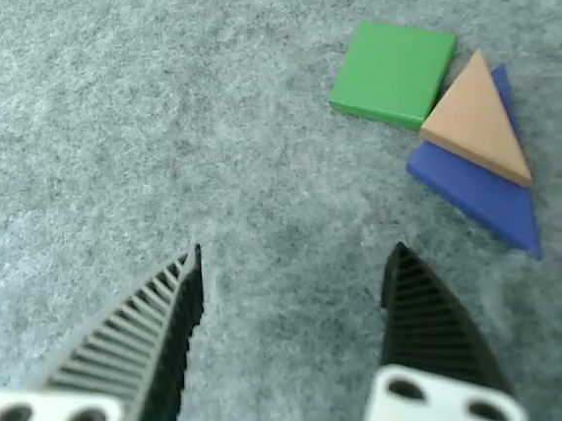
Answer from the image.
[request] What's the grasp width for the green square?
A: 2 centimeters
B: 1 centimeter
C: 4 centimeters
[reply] C
